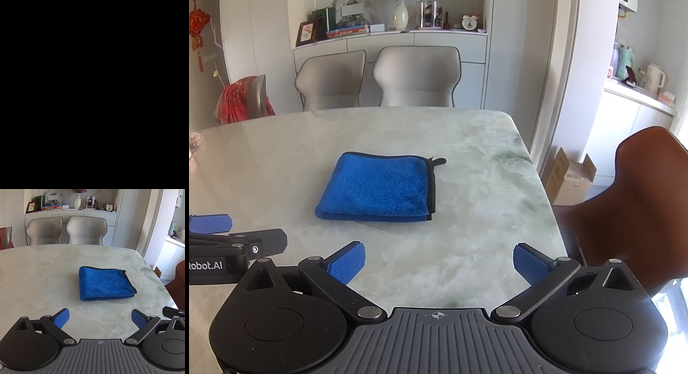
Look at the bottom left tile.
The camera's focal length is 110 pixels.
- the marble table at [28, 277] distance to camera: 0.384 meters
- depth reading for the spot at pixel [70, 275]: 0.418 meters
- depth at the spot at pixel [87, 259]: 0.522 meters
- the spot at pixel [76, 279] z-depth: 0.402 meters
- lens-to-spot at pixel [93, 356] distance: 0.045 meters
